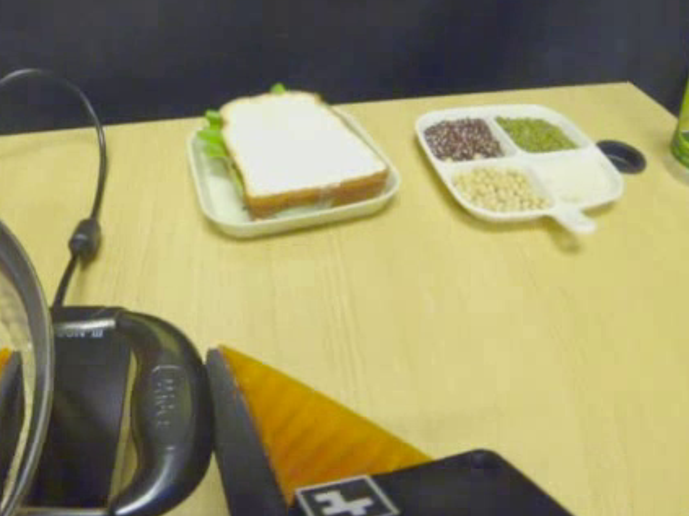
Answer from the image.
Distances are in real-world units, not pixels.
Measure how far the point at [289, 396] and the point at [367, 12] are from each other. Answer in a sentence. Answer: In the real scene, the point at [289, 396] and the point at [367, 12] are separated by 579 mm, point to point.
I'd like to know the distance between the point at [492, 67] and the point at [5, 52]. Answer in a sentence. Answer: Measured point to point, the point at [492, 67] and the point at [5, 52] are 647 mm apart.
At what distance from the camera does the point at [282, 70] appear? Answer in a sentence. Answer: The distance from the camera to the point at [282, 70] comes out to 600 mm.
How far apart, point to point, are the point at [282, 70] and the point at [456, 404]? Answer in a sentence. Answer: Taking depth into account, the point at [282, 70] and the point at [456, 404] are 492 mm apart.
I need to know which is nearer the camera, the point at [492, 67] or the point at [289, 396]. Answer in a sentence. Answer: Comparing the point at [492, 67] with the point at [289, 396], the nearer to the camera is the point at [289, 396].
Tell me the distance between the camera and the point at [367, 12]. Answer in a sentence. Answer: The z-distance from the camera to the point at [367, 12] is 576 mm.
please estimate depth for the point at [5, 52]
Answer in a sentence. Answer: In camera coordinates, the point at [5, 52] has a depth of 478 mm.
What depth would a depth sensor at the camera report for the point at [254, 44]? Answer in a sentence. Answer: The point at [254, 44] lies at roughly 568 mm from the camera.
